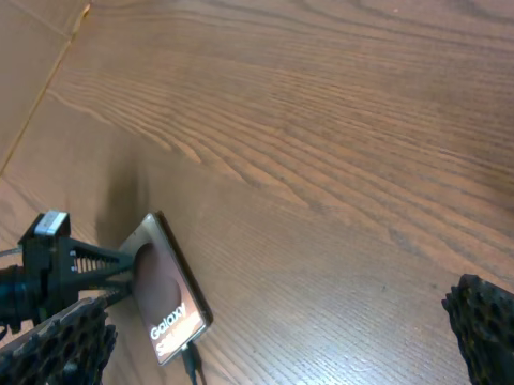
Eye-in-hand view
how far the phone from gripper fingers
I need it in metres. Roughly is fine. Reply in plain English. Around 0.32 metres to the phone.
